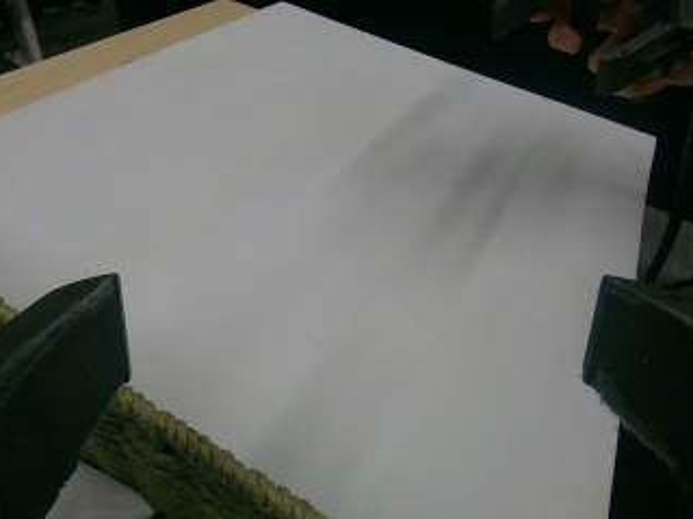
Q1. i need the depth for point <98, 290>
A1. 2.9 in.

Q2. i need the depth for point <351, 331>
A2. 11.2 in.

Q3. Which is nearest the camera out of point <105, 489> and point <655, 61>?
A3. Point <105, 489>.

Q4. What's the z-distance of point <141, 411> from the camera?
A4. 4.4 in.

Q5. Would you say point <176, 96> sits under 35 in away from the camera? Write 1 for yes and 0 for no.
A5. 1

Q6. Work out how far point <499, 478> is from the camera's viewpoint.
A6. 9.5 in.

